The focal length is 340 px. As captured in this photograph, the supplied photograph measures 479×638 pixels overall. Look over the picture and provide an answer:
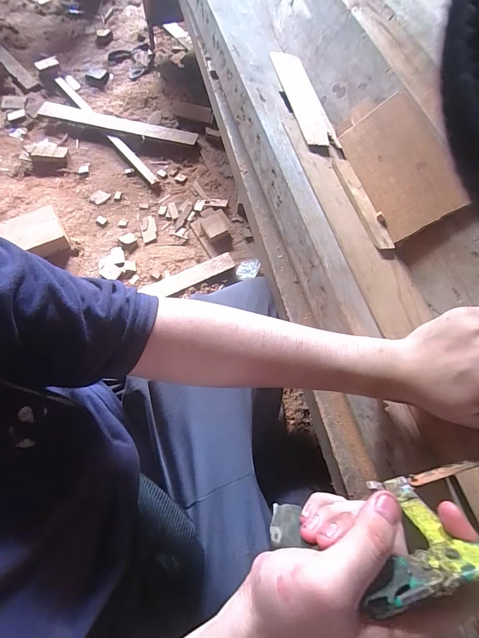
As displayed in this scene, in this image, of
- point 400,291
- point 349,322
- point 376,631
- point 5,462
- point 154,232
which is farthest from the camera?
point 154,232

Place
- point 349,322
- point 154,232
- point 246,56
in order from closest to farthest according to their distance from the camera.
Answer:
point 349,322, point 246,56, point 154,232

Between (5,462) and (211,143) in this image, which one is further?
(211,143)

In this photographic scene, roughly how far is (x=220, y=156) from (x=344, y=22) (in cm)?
44.3

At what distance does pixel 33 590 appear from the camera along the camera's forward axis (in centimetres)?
24.2

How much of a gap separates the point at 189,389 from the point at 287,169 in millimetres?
337

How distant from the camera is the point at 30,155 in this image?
919mm

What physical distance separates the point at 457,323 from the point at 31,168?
43.29 inches

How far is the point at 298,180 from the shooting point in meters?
0.473

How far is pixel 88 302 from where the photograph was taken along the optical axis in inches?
10.67

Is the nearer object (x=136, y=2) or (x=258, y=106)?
(x=258, y=106)

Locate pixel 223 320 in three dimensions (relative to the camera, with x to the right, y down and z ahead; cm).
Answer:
(-1.6, 0.0, 31.3)

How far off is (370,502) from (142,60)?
137.9cm

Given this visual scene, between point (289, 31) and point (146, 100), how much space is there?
1.870ft

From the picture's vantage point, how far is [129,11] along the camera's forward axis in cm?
122.2

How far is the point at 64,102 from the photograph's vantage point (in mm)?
1019

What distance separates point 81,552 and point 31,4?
1.937 m

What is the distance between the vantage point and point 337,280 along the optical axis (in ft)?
1.372

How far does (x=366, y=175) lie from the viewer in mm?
506

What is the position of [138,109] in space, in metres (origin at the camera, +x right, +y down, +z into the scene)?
(-0.318, -0.662, 1.006)

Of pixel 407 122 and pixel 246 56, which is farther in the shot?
pixel 246 56

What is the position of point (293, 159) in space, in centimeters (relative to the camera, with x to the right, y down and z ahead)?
(7.8, -23.5, 48.5)

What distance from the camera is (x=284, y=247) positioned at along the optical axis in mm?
495
